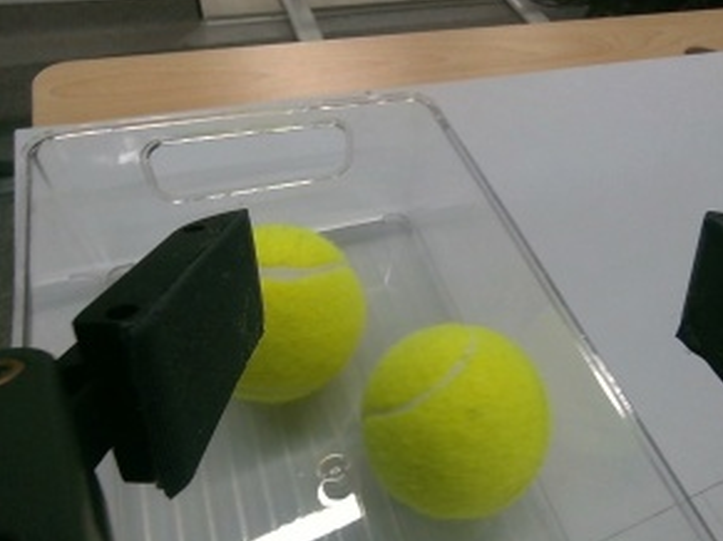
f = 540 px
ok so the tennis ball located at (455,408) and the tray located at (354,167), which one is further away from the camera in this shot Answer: The tray
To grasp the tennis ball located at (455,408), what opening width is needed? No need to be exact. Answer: About 2 inches
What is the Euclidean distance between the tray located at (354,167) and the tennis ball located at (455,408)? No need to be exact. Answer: About 6 inches
